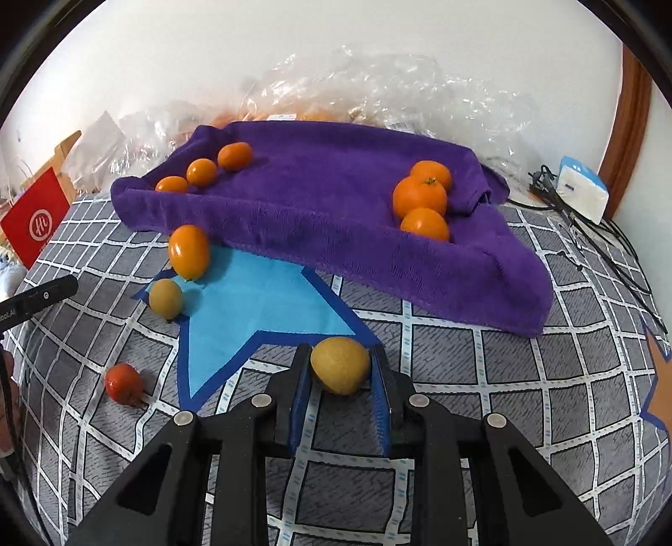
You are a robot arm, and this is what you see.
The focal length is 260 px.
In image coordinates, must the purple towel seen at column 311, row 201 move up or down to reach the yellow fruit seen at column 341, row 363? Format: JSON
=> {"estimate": "down"}
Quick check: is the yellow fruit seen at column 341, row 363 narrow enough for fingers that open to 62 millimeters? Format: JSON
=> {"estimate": true}
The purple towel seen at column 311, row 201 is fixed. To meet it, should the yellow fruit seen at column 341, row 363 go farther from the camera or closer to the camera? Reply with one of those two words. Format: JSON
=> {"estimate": "farther"}
